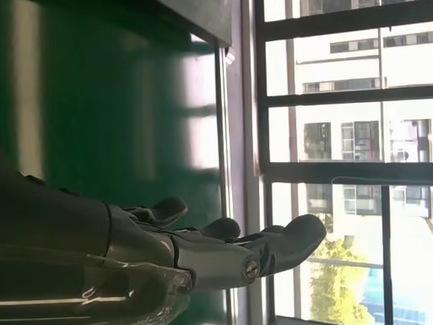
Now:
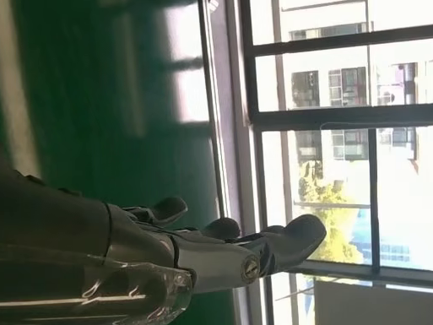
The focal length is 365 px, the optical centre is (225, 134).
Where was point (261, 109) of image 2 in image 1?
[272, 159]
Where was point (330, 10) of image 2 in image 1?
[344, 65]
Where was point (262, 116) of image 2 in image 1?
[272, 166]
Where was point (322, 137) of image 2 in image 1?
[332, 189]
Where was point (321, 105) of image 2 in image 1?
[332, 157]
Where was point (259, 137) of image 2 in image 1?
[269, 187]
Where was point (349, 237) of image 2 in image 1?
[360, 297]
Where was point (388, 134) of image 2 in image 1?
[402, 190]
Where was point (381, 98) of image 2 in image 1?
[394, 153]
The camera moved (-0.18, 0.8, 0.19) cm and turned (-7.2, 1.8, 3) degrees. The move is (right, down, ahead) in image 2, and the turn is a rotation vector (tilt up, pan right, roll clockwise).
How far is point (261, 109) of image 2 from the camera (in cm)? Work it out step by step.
In image 1: (272, 159)
Lens distortion: small
Corrected for the turn = (272, 159) rotated by (7.2, -1.8, -3) degrees = (260, 111)
Shift in y = 111 - 109 = 2 px, too small to triangulate
Depth ≈ 276.6 cm
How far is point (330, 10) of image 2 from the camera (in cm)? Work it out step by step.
In image 1: (344, 65)
Lens distortion: small
Corrected for the turn = (344, 65) rotated by (7.2, -1.8, -3) degrees = (330, 11)
Shift in y = 11 - 10 = 1 px, too small to triangulate
Depth ≈ 248.9 cm
